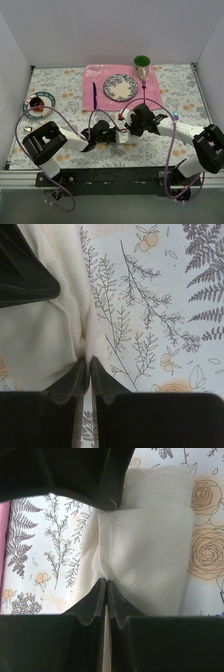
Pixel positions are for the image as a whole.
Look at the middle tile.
Input: Align with the napkin @ (33, 336): left or right?
Output: left
Input: how much further does the gripper need to advance to be level with the napkin @ (33, 336)
Report lengths in inches.
Output: 0.4
